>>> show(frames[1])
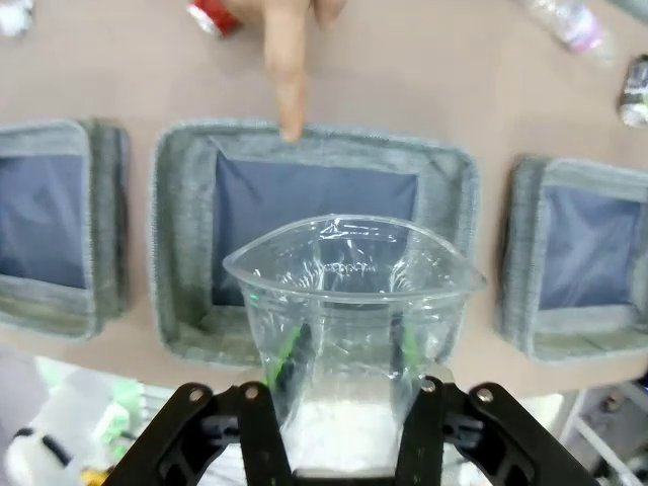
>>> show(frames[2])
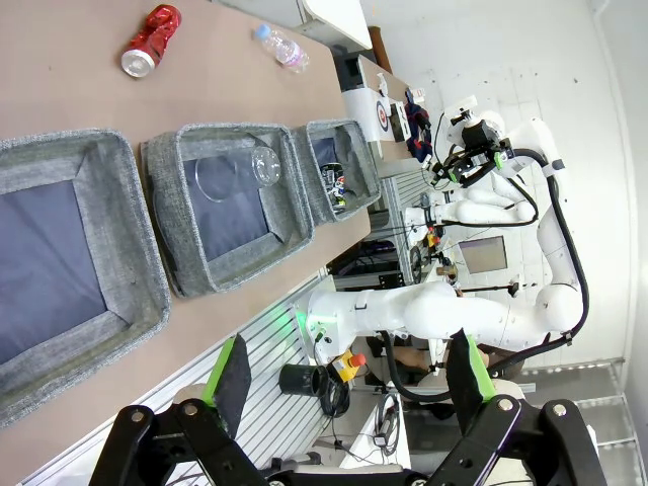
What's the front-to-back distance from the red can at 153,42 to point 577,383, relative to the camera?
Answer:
Approx. 255.0 centimetres.
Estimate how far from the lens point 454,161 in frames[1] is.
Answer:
Approx. 32.4 centimetres.
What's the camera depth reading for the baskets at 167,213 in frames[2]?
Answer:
Approx. 43.2 centimetres.
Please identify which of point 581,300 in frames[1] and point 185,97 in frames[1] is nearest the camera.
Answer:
Point 185,97 in frames[1].
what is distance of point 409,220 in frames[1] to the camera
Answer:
Approx. 37.3 centimetres.
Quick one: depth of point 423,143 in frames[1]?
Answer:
Approx. 29.2 centimetres.
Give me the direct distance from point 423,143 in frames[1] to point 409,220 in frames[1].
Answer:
Approx. 10.0 centimetres.
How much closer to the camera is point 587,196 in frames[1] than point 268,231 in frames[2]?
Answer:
29.5 centimetres.
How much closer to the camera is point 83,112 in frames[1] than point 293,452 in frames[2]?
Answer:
54.3 centimetres.
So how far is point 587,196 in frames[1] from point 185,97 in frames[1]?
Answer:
Approx. 49.0 centimetres.
